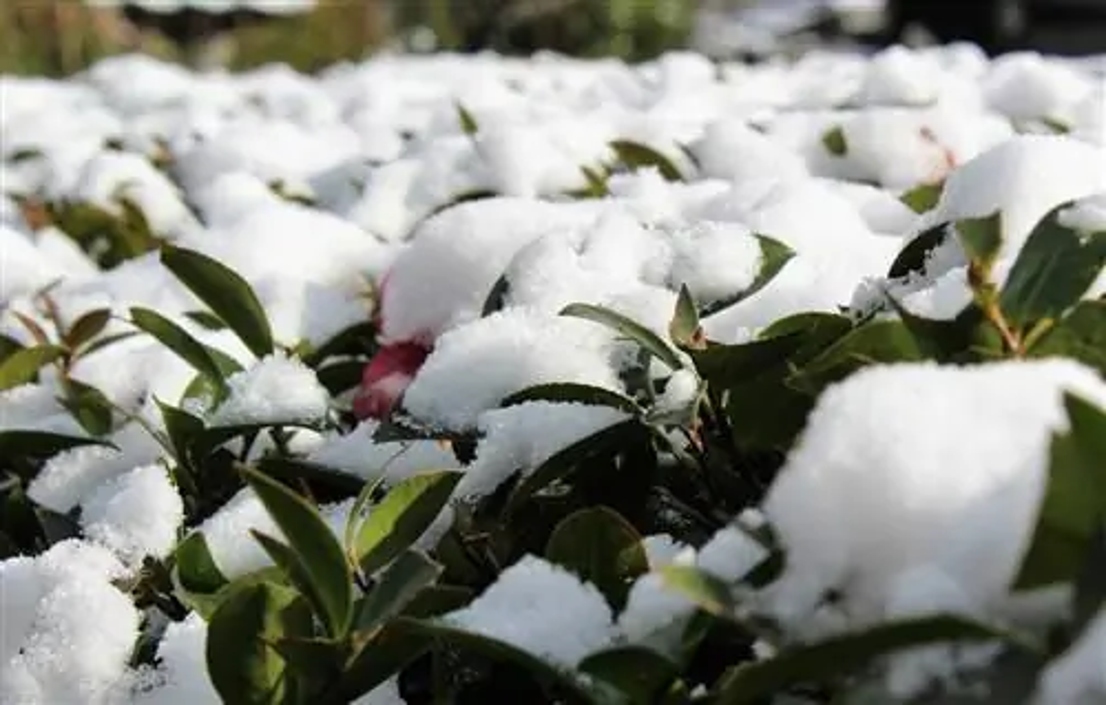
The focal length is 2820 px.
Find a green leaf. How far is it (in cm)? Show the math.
Location: (310, 551)
Endpoints: (248, 469), (348, 626)
Apparent size = √((348 - 248)² + (626 - 469)²) = 186 px
Actual size ≈ 5.0 cm
Distance = focal length · actual size / apparent size = 2820 · 5.0 / 186 = 75.8 cm
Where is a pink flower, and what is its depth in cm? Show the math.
Location: (388, 370)
Endpoints: (377, 418), (390, 272)
Apparent size = √((390 - 377)² + (418 - 272)²) = 147 px
Actual size ≈ 5.2 cm
Distance = focal length · actual size / apparent size = 2820 · 5.2 / 147 = 99.8 cm
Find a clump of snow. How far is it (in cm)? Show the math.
Location: (507, 363)
Endpoints: (405, 394), (609, 337)
Apparent size = √((609 - 405)² + (394 - 337)²) = 212 px
Actual size ≈ 6.7 cm
Distance = focal length · actual size / apparent size = 2820 · 6.7 / 212 = 89.1 cm
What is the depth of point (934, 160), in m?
1.224
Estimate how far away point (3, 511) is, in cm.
100.8
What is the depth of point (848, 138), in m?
1.249
